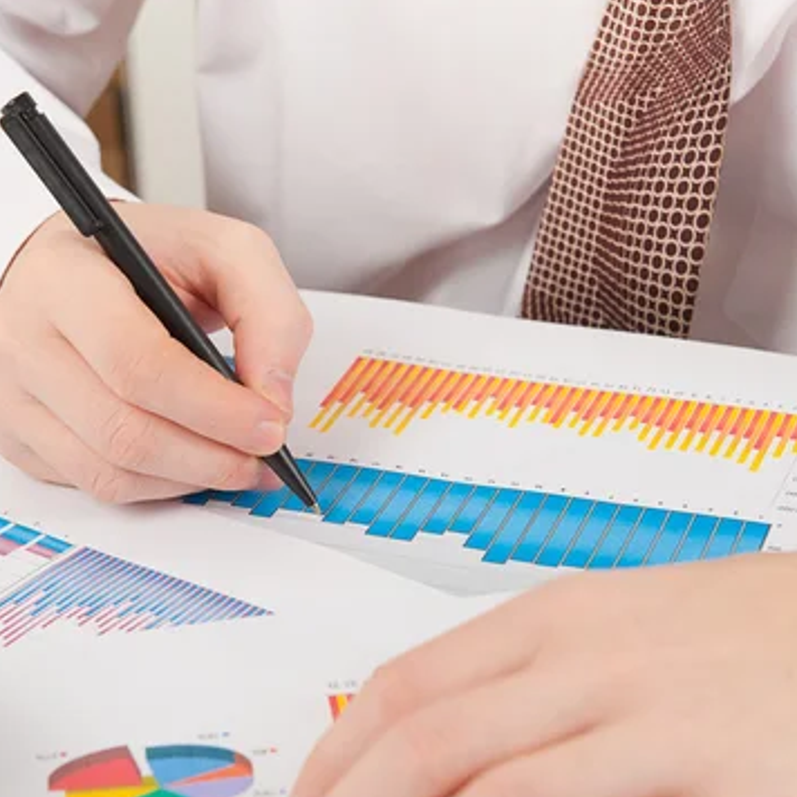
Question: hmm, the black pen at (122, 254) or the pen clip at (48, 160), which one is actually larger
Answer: the black pen

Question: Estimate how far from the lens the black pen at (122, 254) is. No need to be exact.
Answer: 23 inches

